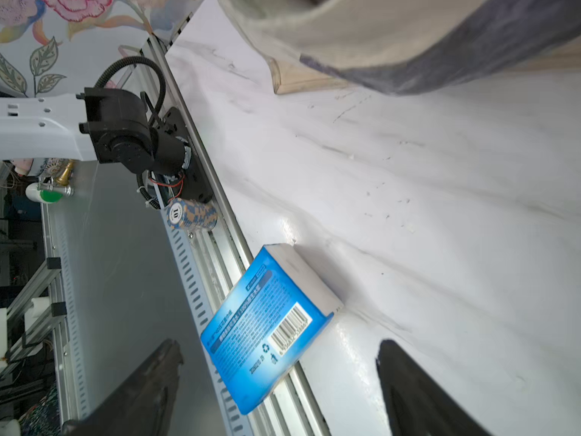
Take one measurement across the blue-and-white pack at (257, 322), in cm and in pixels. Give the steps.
Real size ≈ 9.2 cm
Edge pixels: (227, 297), (299, 356)
Size in the image = √((299 - 227)² + (356 - 297)²) = 93 px
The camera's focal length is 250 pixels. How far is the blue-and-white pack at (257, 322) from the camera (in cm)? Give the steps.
Distance = focal length × real size / size in the image = 250 × 9.2 / 93 = 24.7 cm
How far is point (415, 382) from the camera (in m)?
0.07
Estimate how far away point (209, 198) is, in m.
0.40
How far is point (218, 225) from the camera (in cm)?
38.5
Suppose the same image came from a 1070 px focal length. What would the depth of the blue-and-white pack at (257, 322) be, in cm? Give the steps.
Distance = focal length × real size / size in the image = 1070 × 9.2 / 93 = 105.8 cm
